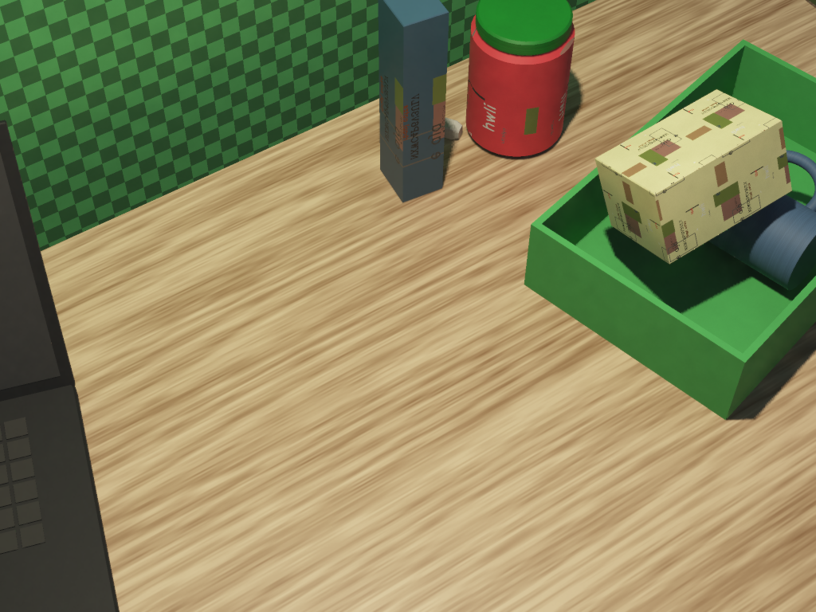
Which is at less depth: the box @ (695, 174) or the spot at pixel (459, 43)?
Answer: box @ (695, 174)
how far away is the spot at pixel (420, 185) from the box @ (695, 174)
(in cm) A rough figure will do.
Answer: 26
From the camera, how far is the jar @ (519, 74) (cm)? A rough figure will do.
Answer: 114
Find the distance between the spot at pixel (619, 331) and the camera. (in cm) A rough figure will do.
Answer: 108
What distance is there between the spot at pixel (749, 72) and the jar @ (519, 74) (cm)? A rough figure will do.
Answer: 23
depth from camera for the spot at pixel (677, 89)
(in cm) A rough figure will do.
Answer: 128
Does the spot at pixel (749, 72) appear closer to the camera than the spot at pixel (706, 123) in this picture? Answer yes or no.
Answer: no
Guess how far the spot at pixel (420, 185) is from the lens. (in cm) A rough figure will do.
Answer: 118
